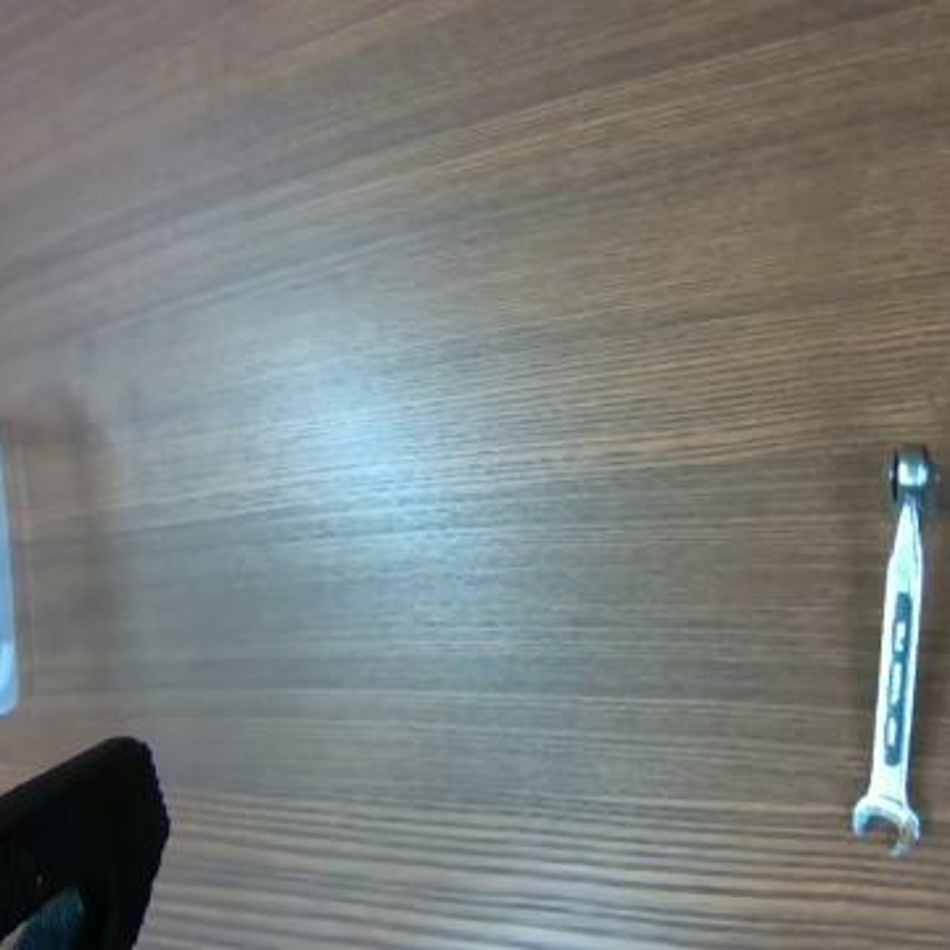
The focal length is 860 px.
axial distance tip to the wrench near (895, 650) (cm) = 14.6
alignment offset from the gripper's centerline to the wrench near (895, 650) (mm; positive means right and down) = (+98, +88)
